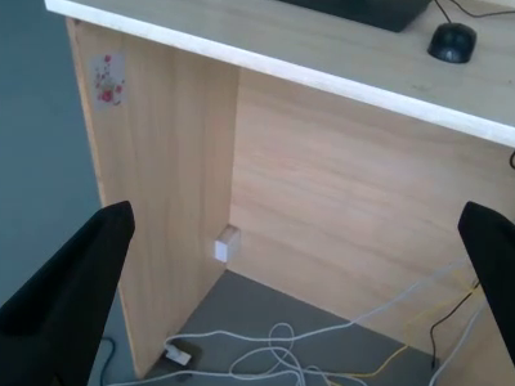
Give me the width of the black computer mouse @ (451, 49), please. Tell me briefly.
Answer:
A grasp on the black computer mouse @ (451, 49) requires a jaw opening of about 47 mm.
